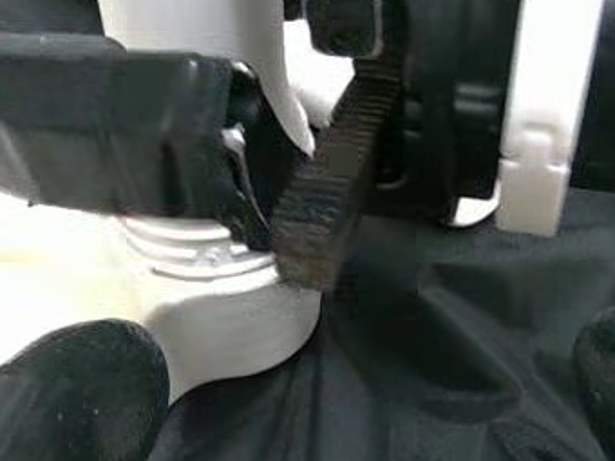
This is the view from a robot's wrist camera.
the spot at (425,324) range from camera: 222 millimetres.
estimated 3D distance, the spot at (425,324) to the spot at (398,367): 17 millimetres.
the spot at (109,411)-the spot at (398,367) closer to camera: The spot at (109,411).
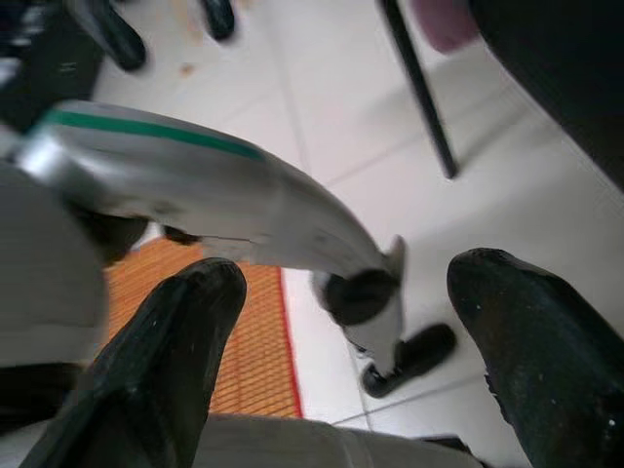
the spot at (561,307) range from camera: 69 millimetres.
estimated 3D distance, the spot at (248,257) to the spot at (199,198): 86 millimetres.
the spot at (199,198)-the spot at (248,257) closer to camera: The spot at (199,198).
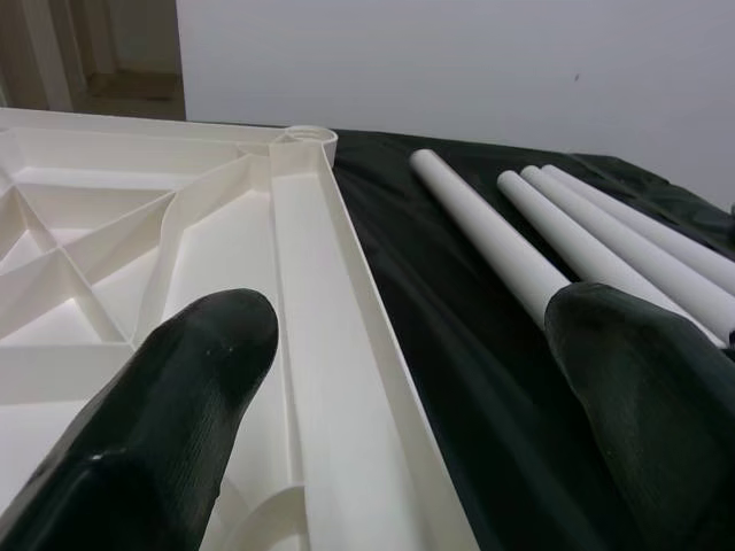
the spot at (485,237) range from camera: 331 millimetres.
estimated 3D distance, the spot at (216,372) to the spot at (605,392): 65 millimetres.
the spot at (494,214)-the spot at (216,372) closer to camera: The spot at (216,372).
